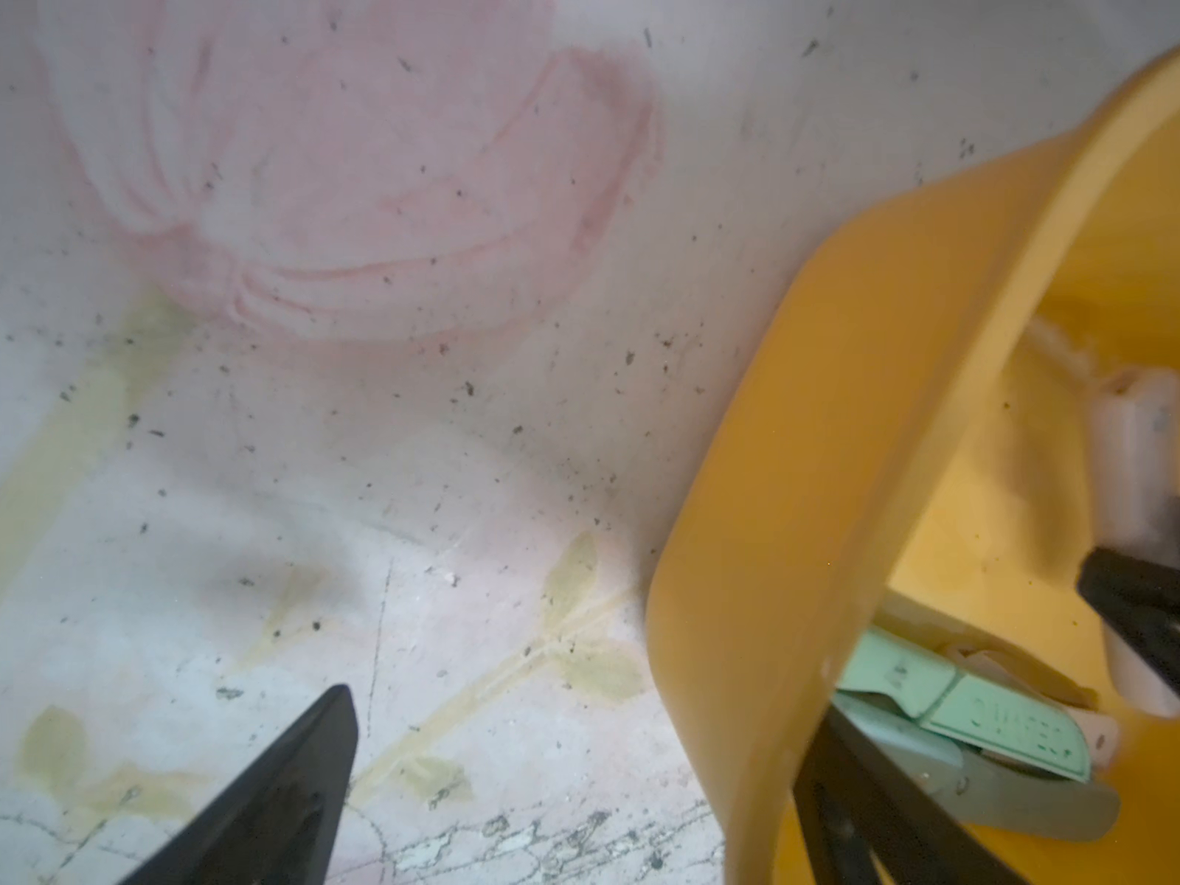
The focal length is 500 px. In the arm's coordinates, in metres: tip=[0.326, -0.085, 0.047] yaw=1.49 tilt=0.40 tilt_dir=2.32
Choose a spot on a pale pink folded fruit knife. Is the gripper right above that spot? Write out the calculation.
Pale pink folded fruit knife: at (1135, 459)
Going straight down, the gripper lands at: (538, 626)
Error right in the image ≈ 0.154 m
Error up in the image ≈ 0.036 m
Image right, in the arm's axes = (cos(yaw), sin(yaw)) = (cos(1.49), sin(1.49)) = (0.081, 0.997)
Image up, in the arm's axes = (-sin(yaw), cos(yaw)) = (-0.997, 0.081)
Move = error right · image right + error up · image up = 0.154 · (0.081, 0.997) + 0.036 · (-0.997, 0.081) = (-0.023, 0.156) m
Goal = tip + move = (0.326, -0.085) + (-0.023, 0.156) = (0.303, 0.071) m
Distance to move = √((-0.023)² + 0.156²) = 0.158 m
Lined up (within 0.02 m)? 0.158 ≥ 0.02, so no
